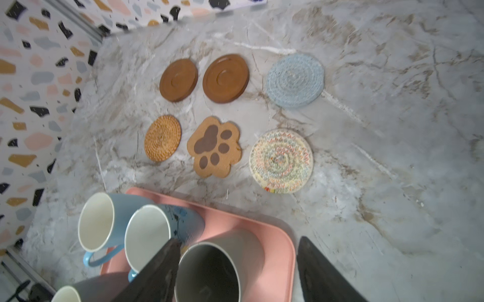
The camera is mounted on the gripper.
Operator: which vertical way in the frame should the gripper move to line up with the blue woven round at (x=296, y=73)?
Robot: up
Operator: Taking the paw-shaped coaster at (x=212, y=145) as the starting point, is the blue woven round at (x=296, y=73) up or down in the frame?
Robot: up
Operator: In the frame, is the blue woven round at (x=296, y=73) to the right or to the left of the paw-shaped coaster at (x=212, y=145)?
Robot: right
